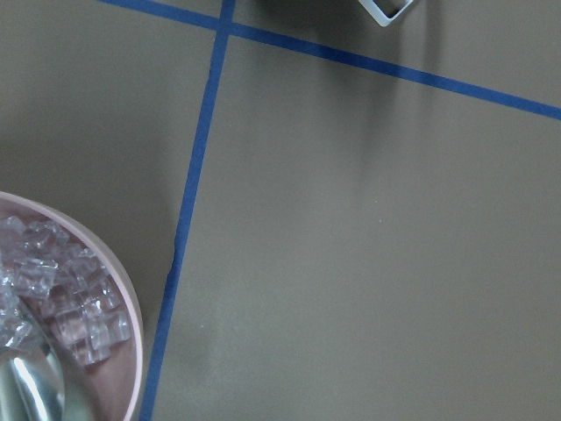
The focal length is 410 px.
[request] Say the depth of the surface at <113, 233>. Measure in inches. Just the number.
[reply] 12.9
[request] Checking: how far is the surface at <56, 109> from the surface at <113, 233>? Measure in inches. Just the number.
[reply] 4.2
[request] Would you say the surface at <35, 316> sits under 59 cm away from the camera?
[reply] Yes
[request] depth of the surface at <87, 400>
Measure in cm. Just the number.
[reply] 23.9
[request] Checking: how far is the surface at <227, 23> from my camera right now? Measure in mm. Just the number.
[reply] 325
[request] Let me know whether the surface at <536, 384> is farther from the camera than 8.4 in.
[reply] Yes
